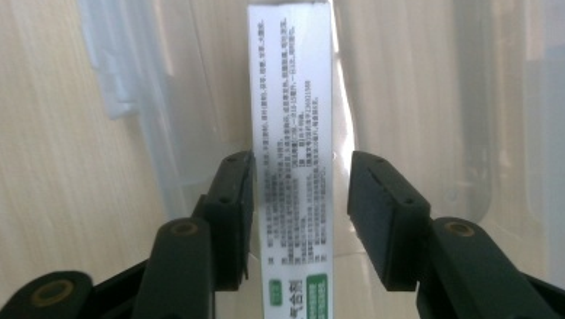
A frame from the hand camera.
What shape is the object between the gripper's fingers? It is a long, narrow rectangular box.
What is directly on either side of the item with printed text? The black gripper fingers
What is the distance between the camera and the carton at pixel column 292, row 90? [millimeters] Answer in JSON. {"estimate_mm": 89}
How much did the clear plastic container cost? Can't tell from the photo
